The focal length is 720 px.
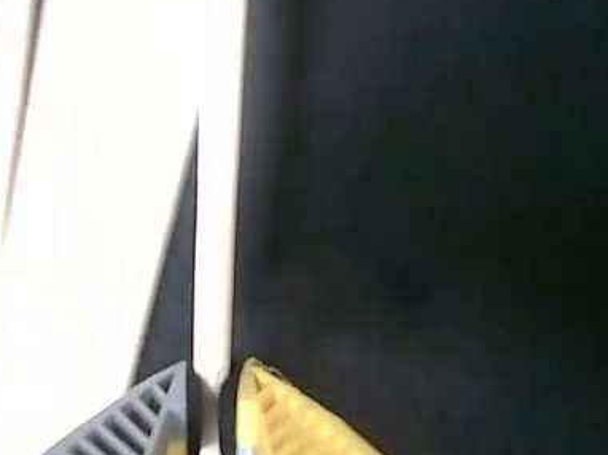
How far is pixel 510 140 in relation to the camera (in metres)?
0.143

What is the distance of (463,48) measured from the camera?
0.450 ft

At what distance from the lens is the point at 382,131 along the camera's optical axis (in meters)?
0.141

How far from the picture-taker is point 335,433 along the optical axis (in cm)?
11.3

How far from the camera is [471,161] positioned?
0.144 m

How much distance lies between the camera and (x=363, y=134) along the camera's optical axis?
0.141 m

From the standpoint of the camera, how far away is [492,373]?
158 millimetres

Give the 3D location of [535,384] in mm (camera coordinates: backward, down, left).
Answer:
(-159, 34, -51)

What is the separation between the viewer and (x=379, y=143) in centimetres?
14.2

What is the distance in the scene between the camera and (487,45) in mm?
137
